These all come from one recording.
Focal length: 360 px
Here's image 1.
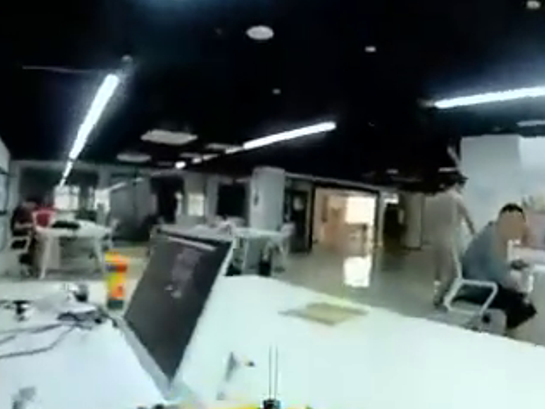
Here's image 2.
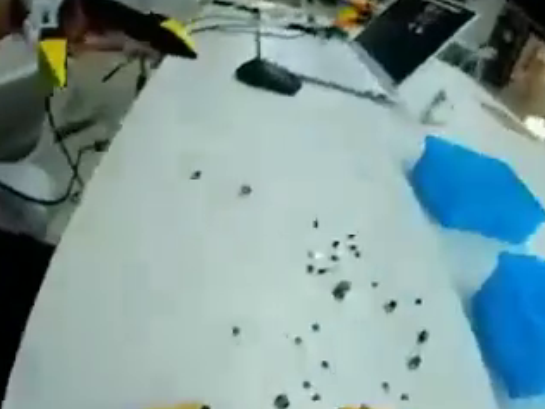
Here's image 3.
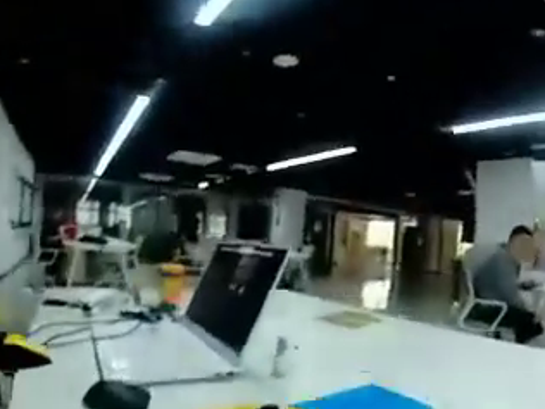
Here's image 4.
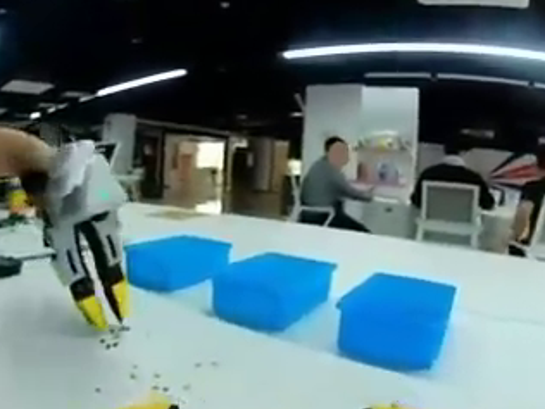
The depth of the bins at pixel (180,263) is 54 centimetres.
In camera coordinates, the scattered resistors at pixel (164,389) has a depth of 27 centimetres.
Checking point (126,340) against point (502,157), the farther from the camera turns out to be point (502,157).
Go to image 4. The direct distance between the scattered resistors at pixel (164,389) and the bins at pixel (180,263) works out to 28 centimetres.
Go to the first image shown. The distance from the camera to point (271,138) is 486 centimetres.
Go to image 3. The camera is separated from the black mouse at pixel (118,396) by 42 centimetres.
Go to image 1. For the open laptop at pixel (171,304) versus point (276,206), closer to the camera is the open laptop at pixel (171,304).
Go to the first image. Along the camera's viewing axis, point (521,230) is 237 centimetres out.
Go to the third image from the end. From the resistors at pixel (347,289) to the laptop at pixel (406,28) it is 65 centimetres.
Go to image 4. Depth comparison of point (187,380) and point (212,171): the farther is point (212,171).
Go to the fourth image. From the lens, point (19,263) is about 52 centimetres away.
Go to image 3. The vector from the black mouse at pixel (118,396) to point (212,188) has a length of 510 centimetres.
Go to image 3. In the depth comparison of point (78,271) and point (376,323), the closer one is point (376,323).
